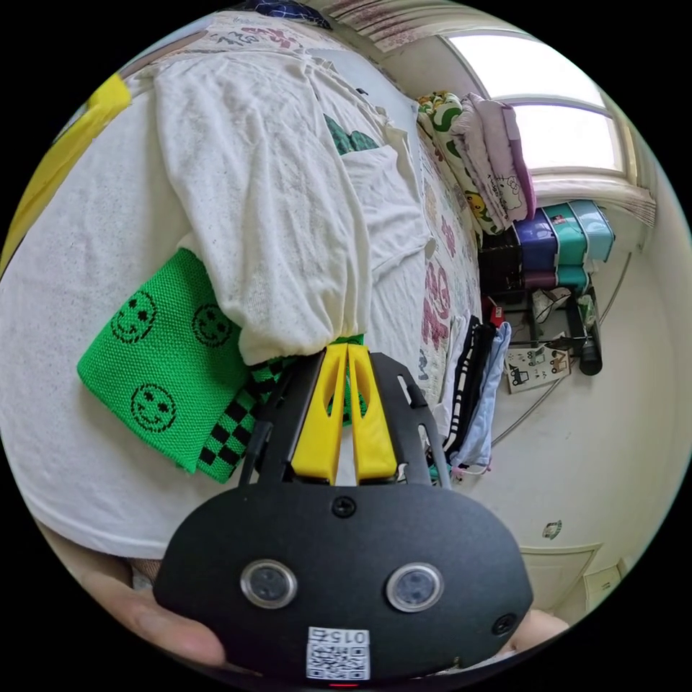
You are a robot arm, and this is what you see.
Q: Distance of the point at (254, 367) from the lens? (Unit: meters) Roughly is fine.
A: 0.14m
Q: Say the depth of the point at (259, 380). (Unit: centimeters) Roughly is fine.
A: 13cm
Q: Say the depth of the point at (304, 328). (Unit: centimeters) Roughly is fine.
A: 14cm
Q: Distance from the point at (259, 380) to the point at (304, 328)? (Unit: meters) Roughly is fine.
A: 0.05m
